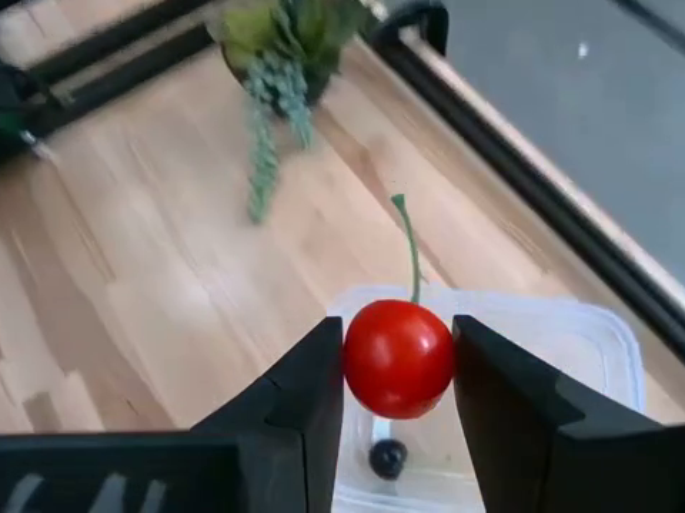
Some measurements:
From where the picture was taken, the surface at <92, 349> is about 35.8 cm away.
The camera is separated from the surface at <346, 272> by 36.5 cm.
Measured in 3D, the distance from the surface at <498, 482> to the surface at <259, 412> is 4.3 cm.
Relative to the camera, the surface at <259, 412> sits at a depth of 6.3 cm.
